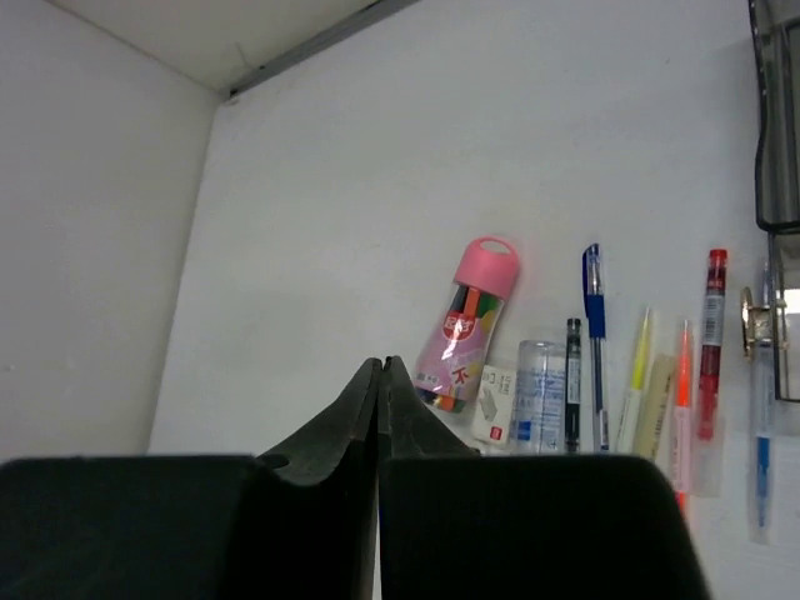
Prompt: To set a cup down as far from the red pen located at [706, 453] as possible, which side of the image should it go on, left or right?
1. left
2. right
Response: 1

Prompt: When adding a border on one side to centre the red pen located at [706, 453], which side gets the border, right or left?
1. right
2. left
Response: 1

